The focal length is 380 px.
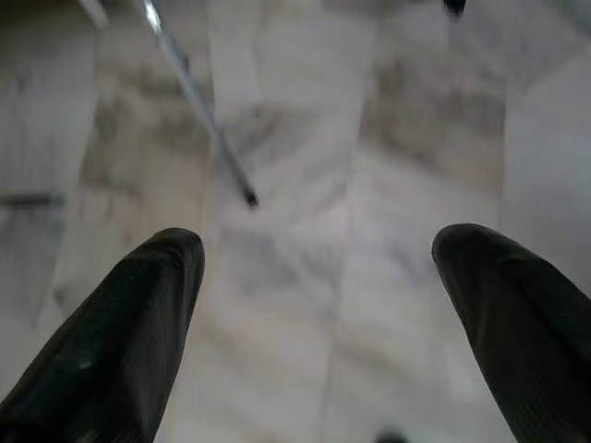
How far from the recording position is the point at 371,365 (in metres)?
0.666

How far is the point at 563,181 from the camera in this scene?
31.62 inches

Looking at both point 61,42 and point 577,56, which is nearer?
point 577,56

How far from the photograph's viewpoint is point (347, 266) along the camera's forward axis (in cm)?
73.6

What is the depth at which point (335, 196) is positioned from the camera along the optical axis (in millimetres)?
797

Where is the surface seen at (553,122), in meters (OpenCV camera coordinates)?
(0.566, -0.221, 0.833)

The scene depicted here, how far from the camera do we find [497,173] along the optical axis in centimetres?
80.8

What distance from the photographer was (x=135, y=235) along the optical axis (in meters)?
0.814

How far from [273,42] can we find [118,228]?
1.917 feet

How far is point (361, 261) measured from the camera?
739mm

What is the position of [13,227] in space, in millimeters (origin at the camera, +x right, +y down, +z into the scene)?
(-650, 14, 849)

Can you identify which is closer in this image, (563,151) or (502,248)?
(502,248)

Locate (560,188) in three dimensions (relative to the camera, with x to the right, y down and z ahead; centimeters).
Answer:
(55.9, -7.0, 80.0)

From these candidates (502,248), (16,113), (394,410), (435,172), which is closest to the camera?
(502,248)

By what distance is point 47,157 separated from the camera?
0.889 m

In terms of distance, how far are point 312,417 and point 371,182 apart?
18.52 inches

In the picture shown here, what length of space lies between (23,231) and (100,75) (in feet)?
1.398

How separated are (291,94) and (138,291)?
0.880 metres

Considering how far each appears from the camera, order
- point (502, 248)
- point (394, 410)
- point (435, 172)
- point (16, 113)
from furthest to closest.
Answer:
point (16, 113), point (435, 172), point (394, 410), point (502, 248)

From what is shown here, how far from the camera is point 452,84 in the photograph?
869 millimetres

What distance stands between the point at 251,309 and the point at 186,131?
1.468 ft

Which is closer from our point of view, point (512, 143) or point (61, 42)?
point (512, 143)

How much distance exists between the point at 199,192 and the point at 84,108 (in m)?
0.392
